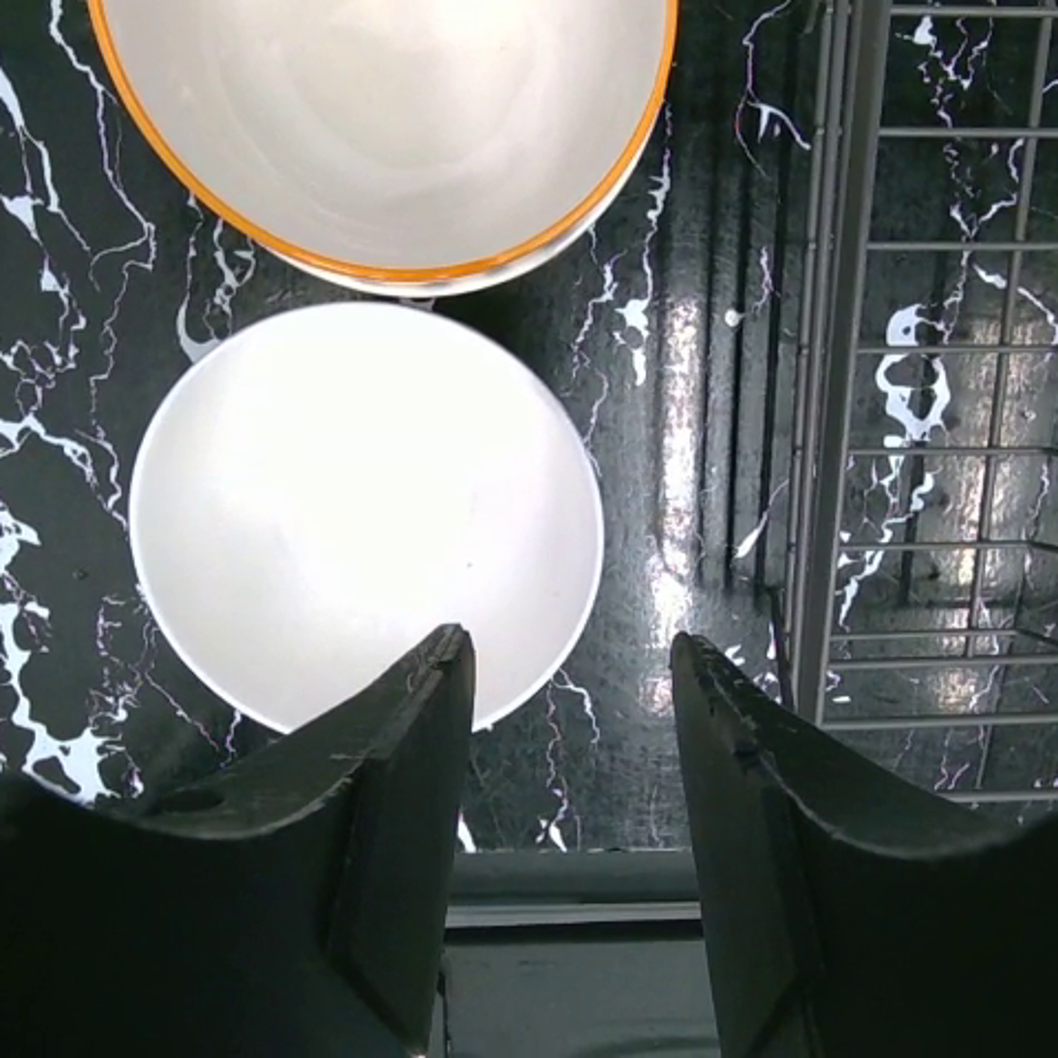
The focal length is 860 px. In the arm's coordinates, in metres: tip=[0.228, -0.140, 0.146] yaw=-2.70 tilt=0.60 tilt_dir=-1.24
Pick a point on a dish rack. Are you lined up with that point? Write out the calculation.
Dish rack: pixel (1037, 574)
Where the gripper would land if it went straight down: (555, 518)
Error right in the image ≈ 0.171 m
Error up in the image ≈ -0.033 m
Image right, in the arm's axes = (cos(yaw), sin(yaw)) = (cos(-2.70), sin(-2.70)) = (-0.904, -0.427)
Image up, in the arm's axes = (-sin(yaw), cos(yaw)) = (0.427, -0.904)
Move = error right × image right + error up × image up = 0.171 × (-0.904, -0.427) + (-0.033) × (0.427, -0.904) = (-0.169, -0.043) m
Goal = tip + move = (0.228, -0.140) + (-0.169, -0.043) = (0.059, -0.183) m
Length of the move = √((-0.169)² + (-0.043)²) = 0.174 m
Lined up (within 0.02 m)? 0.174 ≥ 0.02, so no
